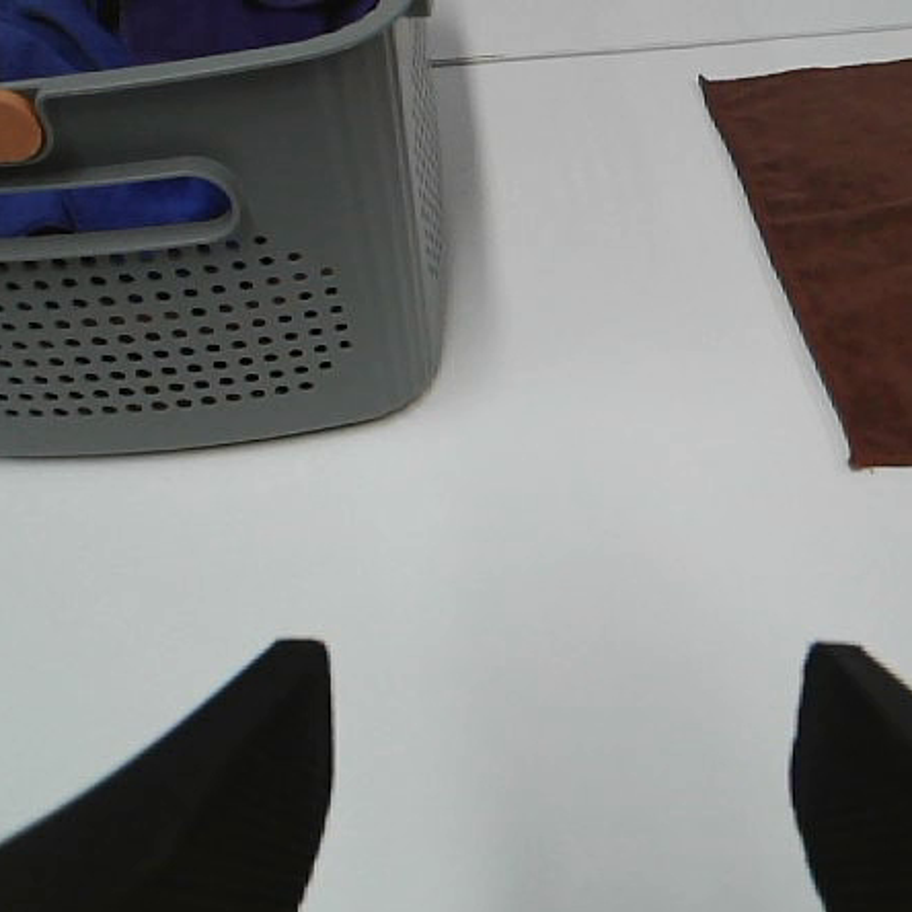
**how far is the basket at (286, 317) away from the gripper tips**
321 millimeters.

